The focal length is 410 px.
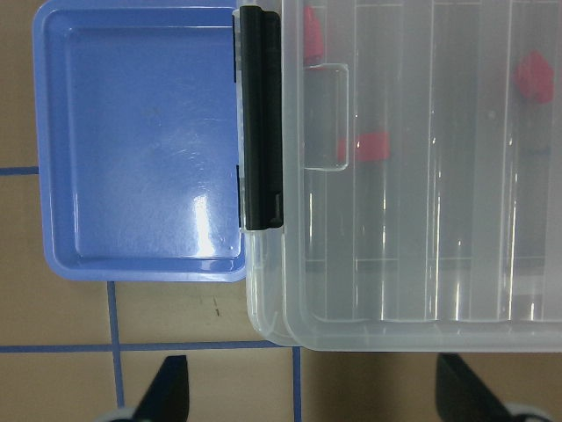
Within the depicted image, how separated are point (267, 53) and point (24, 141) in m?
0.367

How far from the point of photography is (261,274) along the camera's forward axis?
0.344m

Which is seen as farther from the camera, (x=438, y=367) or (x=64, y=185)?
(x=64, y=185)

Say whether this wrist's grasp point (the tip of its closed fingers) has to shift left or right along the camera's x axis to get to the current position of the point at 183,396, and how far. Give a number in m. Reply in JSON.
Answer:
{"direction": "left", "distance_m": 0.046}

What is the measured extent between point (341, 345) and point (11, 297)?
450 mm

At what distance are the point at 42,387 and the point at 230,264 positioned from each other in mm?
310

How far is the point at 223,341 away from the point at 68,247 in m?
0.231

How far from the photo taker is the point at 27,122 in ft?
1.666

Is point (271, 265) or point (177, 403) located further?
point (271, 265)

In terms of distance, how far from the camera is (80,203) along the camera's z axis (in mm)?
515

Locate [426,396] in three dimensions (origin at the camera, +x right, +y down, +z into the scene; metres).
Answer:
(0.186, 0.244, 0.532)

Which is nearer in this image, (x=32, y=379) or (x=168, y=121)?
(x=168, y=121)

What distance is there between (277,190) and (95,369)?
39.1cm

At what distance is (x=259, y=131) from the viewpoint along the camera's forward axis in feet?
1.080

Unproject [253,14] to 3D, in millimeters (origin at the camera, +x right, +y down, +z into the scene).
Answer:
(-25, -154, 319)

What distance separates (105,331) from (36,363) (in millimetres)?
107

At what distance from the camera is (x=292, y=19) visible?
32.6cm

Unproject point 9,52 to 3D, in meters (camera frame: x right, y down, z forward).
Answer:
(-0.341, -0.196, 0.500)

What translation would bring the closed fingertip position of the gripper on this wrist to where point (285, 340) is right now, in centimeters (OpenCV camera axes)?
(-1.1, 5.1, 18.2)

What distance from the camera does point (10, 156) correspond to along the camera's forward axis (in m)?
0.513

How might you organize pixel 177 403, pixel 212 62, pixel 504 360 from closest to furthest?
pixel 177 403 → pixel 212 62 → pixel 504 360

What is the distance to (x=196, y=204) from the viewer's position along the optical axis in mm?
512

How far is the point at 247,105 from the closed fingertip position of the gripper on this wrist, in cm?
22.4

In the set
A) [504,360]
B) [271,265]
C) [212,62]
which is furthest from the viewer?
[504,360]

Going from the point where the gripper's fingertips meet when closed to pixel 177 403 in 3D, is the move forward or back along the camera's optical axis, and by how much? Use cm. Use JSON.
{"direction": "back", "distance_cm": 2.9}

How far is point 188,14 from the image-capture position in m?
0.475

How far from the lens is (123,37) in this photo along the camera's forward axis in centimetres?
49.3
